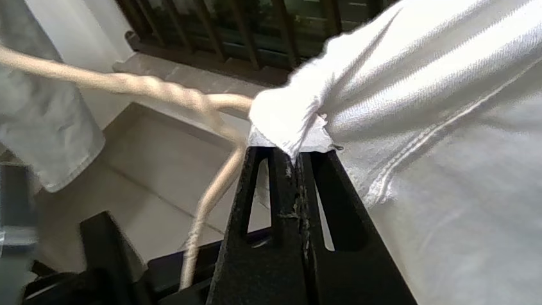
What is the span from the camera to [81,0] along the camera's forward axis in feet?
4.02

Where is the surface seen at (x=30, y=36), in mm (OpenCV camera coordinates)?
(-438, -210, 725)

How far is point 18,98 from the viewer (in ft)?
2.45

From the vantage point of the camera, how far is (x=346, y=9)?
2.696 feet

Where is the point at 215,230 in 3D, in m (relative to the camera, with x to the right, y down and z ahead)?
(-0.156, 0.215, 1.153)

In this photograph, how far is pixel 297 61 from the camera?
3.261 feet

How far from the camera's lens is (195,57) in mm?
1194

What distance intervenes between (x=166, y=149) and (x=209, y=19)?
55.4cm

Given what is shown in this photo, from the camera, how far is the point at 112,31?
1307 millimetres

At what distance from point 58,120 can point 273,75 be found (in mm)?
523

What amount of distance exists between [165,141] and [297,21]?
2.472 ft

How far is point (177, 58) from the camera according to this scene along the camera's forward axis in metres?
1.23

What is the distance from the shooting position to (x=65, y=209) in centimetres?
144.6

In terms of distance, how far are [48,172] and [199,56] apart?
53.1cm

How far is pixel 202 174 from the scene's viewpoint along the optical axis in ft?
4.33

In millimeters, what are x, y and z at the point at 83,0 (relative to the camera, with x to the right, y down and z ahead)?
(-576, -465, 1225)
